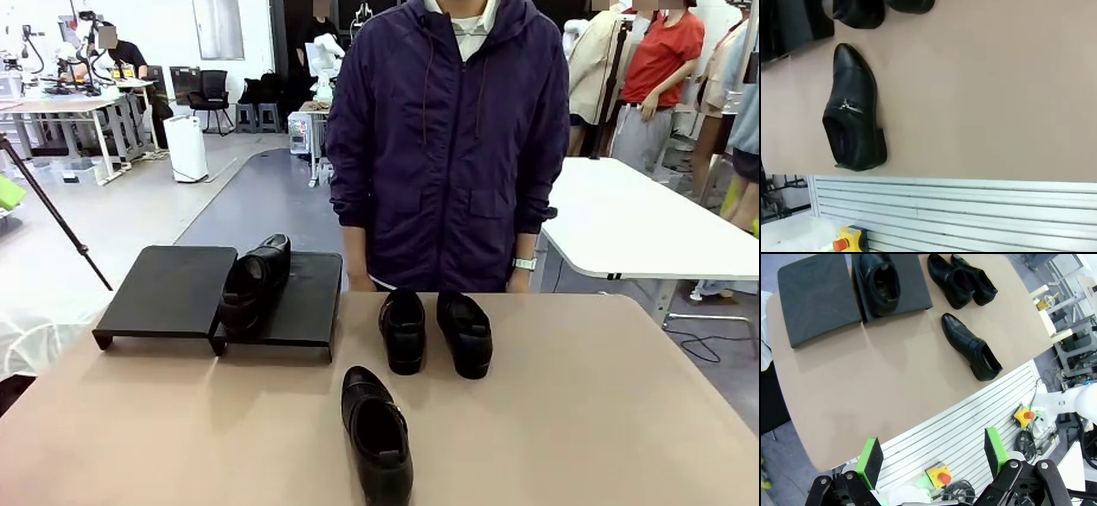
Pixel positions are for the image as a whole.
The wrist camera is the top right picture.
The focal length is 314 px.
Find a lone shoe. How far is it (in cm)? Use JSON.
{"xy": [852, 107], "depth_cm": 57.6}
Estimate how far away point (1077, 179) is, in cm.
40.2
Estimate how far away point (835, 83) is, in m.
0.61
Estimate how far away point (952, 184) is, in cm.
70.8
